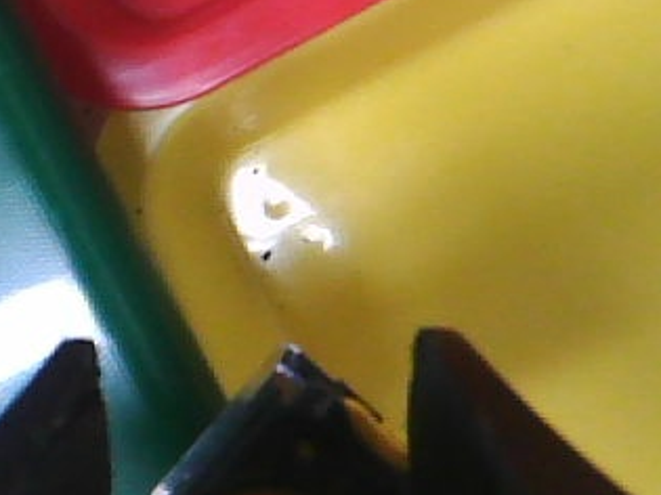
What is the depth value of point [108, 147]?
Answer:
about 8.4 inches
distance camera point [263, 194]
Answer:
about 9.3 inches
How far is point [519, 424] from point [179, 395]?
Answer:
about 3.6 inches
